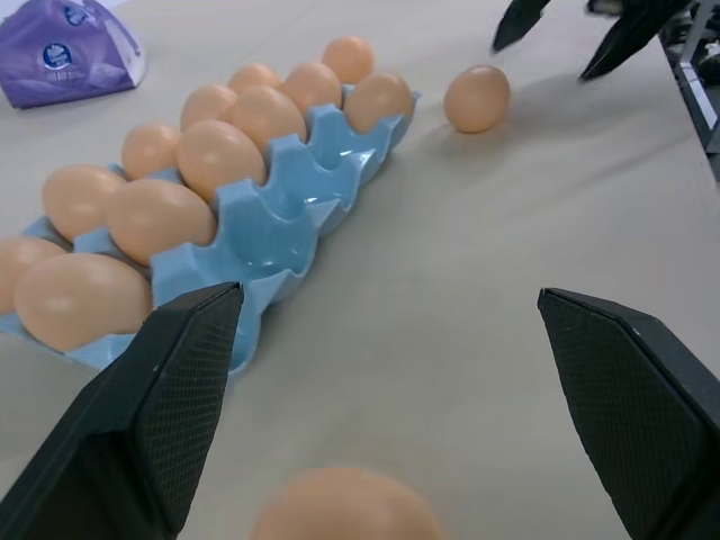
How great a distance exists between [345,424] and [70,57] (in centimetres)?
46.3

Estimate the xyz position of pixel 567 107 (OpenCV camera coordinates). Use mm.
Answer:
(144, -114, 304)

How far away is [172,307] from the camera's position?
0.078 metres

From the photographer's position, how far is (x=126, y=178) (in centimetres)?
23.0

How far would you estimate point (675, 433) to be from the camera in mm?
60

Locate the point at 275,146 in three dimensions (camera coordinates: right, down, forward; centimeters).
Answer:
(-4.4, -6.6, 23.3)

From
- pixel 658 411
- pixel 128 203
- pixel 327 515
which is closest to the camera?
pixel 658 411

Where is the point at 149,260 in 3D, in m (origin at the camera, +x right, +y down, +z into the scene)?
(-0.090, -0.005, 0.188)

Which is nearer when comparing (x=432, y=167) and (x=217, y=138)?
(x=217, y=138)

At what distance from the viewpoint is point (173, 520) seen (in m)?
0.066

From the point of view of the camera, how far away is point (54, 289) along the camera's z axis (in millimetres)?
159

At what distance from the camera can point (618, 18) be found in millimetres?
297

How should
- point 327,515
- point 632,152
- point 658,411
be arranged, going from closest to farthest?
point 658,411, point 327,515, point 632,152

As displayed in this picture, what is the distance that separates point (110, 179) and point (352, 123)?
0.142 meters

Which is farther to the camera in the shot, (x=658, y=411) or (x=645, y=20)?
(x=645, y=20)

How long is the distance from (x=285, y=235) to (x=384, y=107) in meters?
0.121

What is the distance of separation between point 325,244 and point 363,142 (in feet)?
0.235

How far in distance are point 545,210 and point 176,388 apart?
211 mm

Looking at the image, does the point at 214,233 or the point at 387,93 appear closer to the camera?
the point at 214,233

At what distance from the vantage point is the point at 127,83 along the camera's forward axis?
0.452 m

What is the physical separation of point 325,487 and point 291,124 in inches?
7.45

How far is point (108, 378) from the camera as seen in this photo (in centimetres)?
6.2

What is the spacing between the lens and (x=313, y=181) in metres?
0.236
